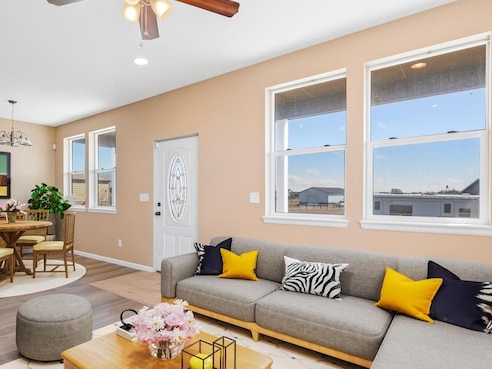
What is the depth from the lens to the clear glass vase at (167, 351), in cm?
164.6
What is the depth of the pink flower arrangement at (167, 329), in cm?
159.7
